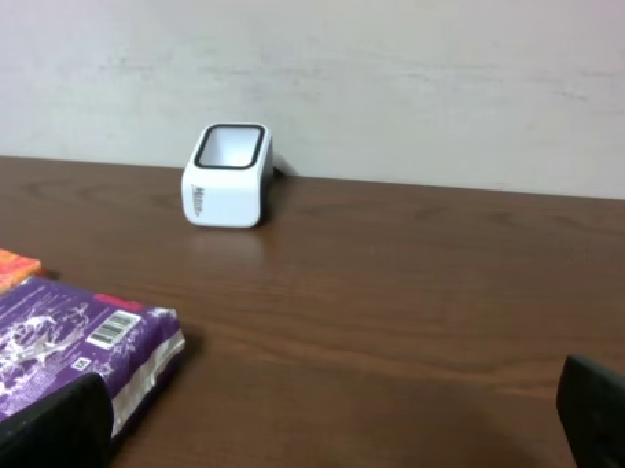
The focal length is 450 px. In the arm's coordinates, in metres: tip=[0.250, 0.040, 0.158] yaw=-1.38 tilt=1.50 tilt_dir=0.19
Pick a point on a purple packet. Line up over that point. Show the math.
Purple packet: at (57, 332)
Going straight down, the gripper lands: below the picture
Offset right in the picture ≈ -0.162 m
Offset up in the picture ≈ 0.139 m
Picture right, in the arm's axes = (cos(yaw), sin(yaw)) = (cos(-1.38), sin(-1.38)) = (0.190, -0.982)
Picture up, in the arm's axes = (-sin(yaw), cos(yaw)) = (0.982, 0.190)
Move = offset right × picture right + offset up × picture up = -0.162 × (0.190, -0.982) + 0.139 × (0.982, 0.190) = (0.106, 0.185) m
Target = tip + move = (0.250, 0.040) + (0.106, 0.185) = (0.356, 0.225) m
Distance to move = √(0.106² + 0.185²) = 0.213 m
Already lined up (within 0.02 m)? 0.213 ≥ 0.02, so no
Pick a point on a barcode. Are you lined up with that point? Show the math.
Barcode: at (121, 321)
Going straight down, the gripper lands: below the picture
Offset right in the picture ≈ -0.129 m
Offset up in the picture ≈ 0.154 m
Picture right, in the arm's axes = (cos(yaw), sin(yaw)) = (cos(-1.38), sin(-1.38)) = (0.190, -0.982)
Picture up, in the arm's axes = (-sin(yaw), cos(yaw)) = (0.982, 0.190)
Move = offset right × picture right + offset up × picture up = -0.129 × (0.190, -0.982) + 0.154 × (0.982, 0.190) = (0.127, 0.156) m
Target = tip + move = (0.250, 0.040) + (0.127, 0.156) = (0.377, 0.196) m
Distance to move = √(0.127² + 0.156²) = 0.201 m
Lined up (within 0.02 m)? 0.201 ≥ 0.02, so no
